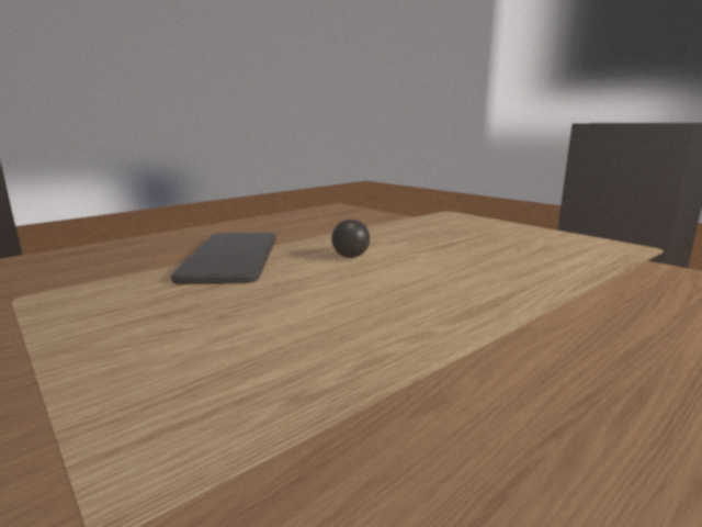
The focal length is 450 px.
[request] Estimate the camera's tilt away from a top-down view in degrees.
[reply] 72 deg
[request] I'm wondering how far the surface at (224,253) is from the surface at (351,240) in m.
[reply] 0.129 meters
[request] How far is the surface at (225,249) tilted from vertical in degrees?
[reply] 90 deg
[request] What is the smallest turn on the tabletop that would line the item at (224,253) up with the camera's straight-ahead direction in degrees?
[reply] 3 deg
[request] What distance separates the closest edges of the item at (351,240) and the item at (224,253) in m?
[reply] 0.065 meters
